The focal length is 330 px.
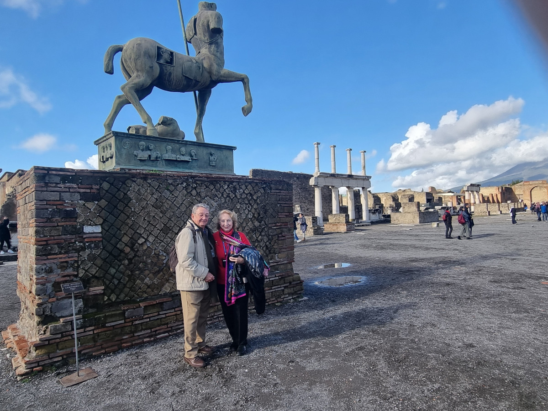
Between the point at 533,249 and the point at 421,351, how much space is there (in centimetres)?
940

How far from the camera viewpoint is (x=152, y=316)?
13.1ft

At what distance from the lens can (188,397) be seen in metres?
2.65

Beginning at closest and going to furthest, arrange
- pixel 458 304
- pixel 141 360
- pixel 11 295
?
pixel 141 360 < pixel 458 304 < pixel 11 295

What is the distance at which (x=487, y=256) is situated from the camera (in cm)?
916

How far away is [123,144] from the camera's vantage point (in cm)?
461

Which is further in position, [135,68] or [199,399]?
[135,68]

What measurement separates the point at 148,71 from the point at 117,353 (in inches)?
153

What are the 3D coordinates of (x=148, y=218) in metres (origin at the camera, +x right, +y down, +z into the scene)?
(-1.58, 0.16, 4.14)

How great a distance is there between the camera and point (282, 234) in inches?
219

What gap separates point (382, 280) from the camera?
22.3 ft

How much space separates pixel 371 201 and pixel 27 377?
3658cm

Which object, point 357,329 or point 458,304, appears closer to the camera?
point 357,329

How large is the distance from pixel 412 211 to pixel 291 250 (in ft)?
80.6

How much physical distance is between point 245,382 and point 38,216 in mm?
2656

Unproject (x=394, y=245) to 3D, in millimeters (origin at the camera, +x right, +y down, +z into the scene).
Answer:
(4828, 1603, 13188)

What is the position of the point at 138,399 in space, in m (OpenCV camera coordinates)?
(-1.10, 1.57, 2.66)

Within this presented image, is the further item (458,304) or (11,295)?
(11,295)

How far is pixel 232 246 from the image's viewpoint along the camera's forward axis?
3.49 metres

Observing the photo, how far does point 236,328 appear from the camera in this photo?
11.5ft

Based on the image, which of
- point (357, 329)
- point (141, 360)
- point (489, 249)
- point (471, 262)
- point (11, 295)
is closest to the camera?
point (141, 360)

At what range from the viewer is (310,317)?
458 cm

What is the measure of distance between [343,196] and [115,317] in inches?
1765
